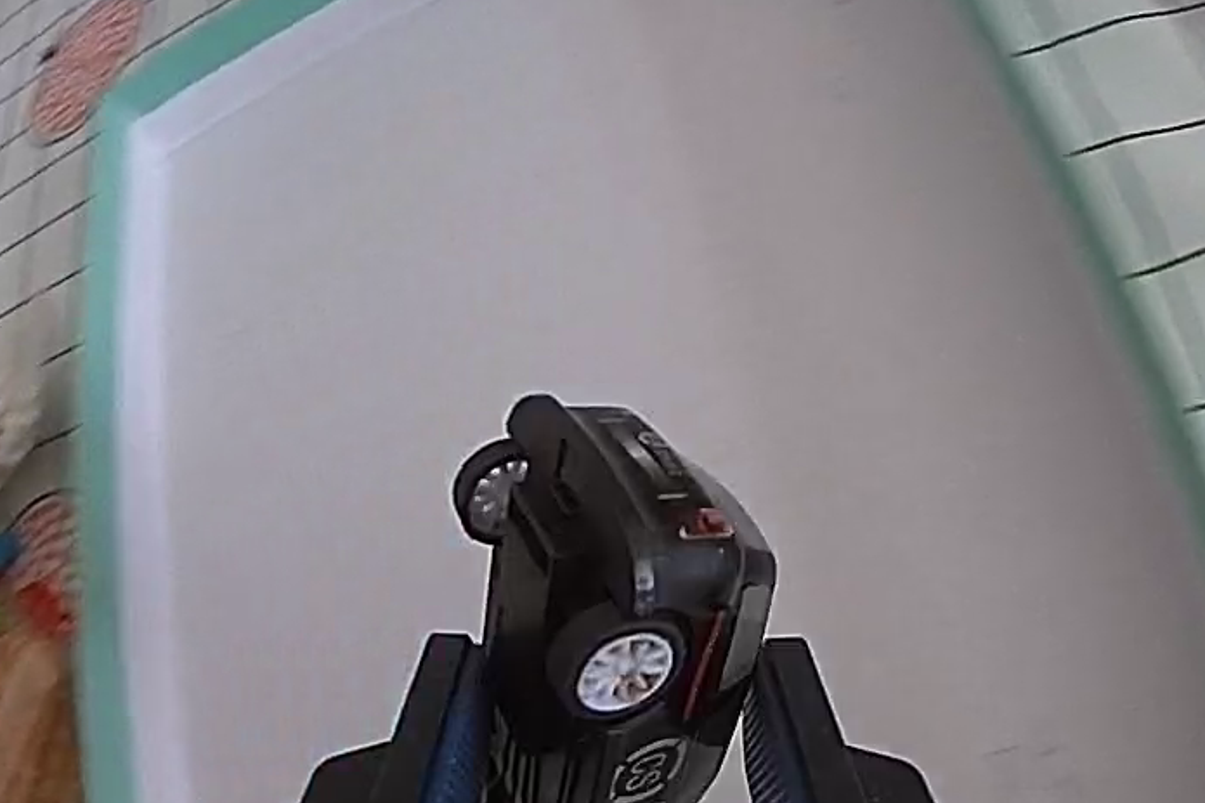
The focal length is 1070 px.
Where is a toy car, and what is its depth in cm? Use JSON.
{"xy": [628, 574], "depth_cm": 9.5}
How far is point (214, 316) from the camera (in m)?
0.28
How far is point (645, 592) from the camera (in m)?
0.10
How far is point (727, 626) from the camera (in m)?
0.10
